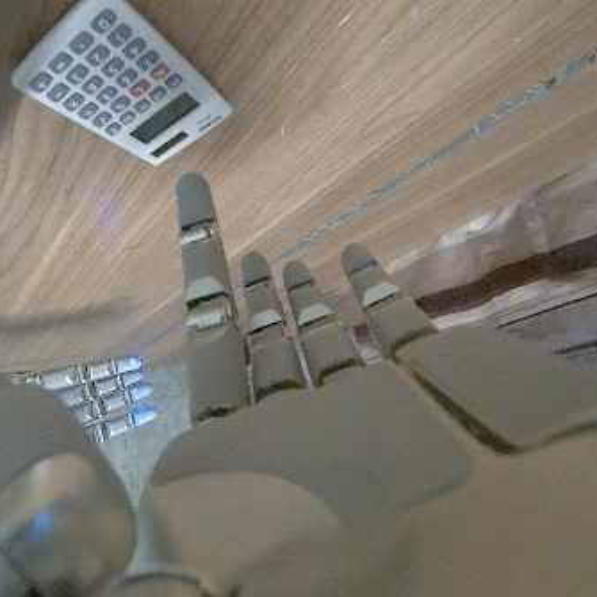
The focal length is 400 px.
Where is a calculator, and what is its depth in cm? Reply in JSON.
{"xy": [104, 70], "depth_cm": 16.1}
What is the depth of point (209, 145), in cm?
23.5
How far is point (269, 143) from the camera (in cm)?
25.0
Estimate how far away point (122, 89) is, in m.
0.172
